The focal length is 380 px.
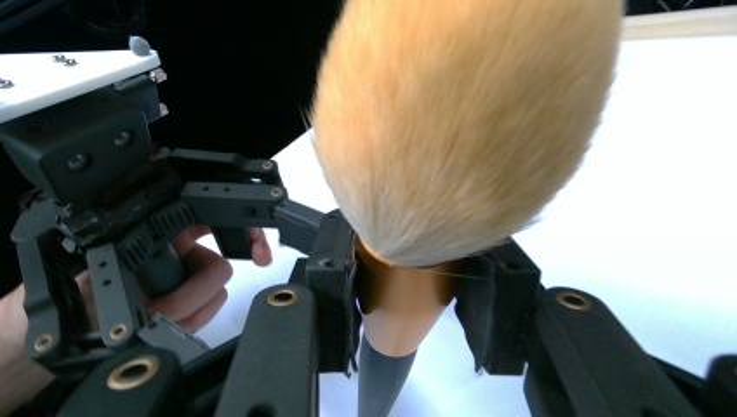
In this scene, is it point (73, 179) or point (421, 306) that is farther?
point (73, 179)

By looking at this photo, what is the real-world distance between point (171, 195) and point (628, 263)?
0.230 m

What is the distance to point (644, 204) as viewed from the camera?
0.214 metres

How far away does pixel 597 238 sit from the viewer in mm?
211

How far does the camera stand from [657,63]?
30.0cm

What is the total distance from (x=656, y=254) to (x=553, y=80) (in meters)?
0.195

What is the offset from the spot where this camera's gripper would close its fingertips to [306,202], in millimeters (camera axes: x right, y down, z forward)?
(-71, -12, 270)

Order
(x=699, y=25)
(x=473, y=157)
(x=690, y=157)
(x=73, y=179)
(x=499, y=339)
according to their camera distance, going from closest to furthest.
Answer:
(x=473, y=157), (x=499, y=339), (x=73, y=179), (x=690, y=157), (x=699, y=25)

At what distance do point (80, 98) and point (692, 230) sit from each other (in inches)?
11.54

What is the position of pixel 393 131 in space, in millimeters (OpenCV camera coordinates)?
(3, -11, 52)

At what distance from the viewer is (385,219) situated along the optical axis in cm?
6.3

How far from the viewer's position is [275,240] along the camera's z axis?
352mm

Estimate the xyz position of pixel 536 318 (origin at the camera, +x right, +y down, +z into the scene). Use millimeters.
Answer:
(31, 20, 69)

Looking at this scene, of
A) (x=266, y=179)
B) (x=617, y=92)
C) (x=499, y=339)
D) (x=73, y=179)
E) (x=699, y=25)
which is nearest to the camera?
(x=499, y=339)

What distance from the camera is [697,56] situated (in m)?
0.285

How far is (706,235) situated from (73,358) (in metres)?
0.276

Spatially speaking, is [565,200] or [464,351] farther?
[565,200]

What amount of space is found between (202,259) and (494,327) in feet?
0.604

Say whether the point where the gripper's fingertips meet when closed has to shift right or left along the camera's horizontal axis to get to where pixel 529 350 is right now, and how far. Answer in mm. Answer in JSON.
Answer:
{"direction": "right", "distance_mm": 22}

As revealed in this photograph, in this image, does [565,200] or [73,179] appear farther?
[565,200]

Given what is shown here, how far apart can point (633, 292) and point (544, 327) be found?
0.154 m

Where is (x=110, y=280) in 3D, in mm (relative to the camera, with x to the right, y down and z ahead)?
(-96, 27, 139)

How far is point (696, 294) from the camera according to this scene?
0.170 m

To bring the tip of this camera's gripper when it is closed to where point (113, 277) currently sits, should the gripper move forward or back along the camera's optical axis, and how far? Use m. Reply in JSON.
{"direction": "forward", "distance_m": 0.027}

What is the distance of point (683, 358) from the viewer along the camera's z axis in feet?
0.507

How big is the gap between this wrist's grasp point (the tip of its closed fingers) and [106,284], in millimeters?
111

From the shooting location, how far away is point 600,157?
10.03 inches
